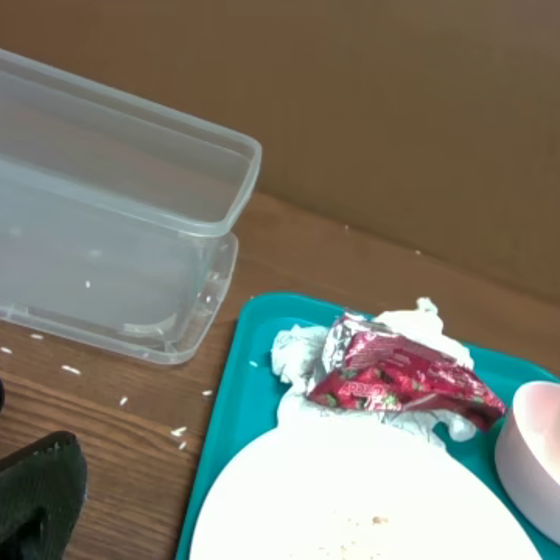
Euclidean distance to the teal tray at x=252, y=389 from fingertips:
0.24 metres
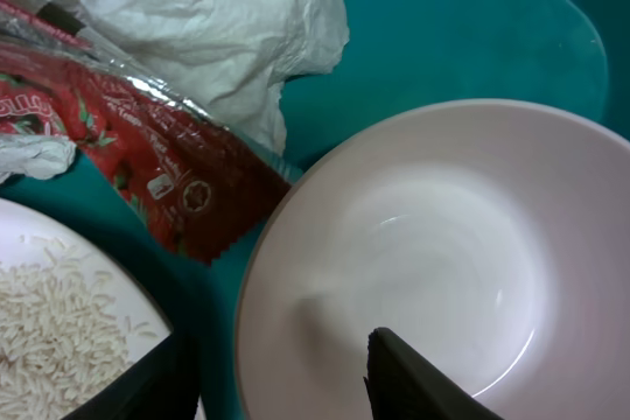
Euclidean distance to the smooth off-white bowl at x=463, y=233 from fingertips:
0.07 metres
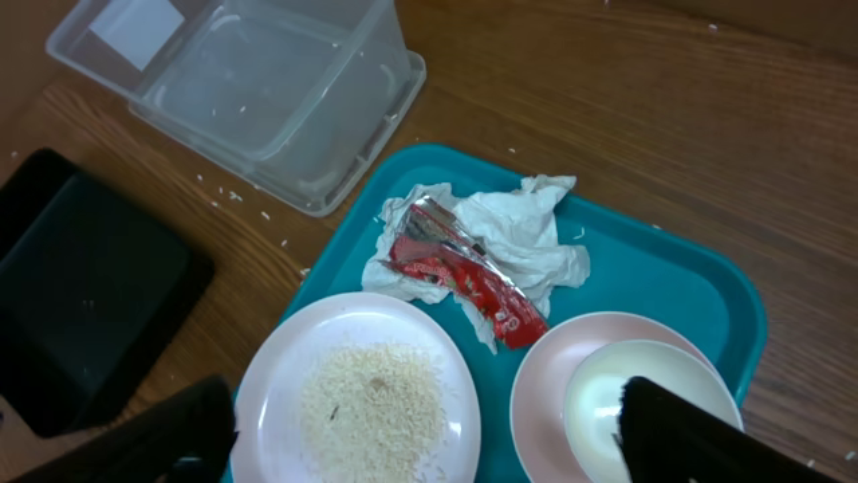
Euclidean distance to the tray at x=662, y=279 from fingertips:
0.27 metres
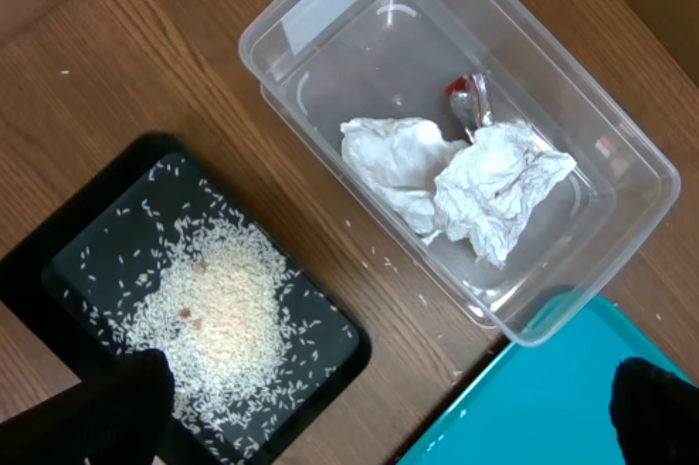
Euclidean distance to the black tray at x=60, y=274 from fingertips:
0.42 metres
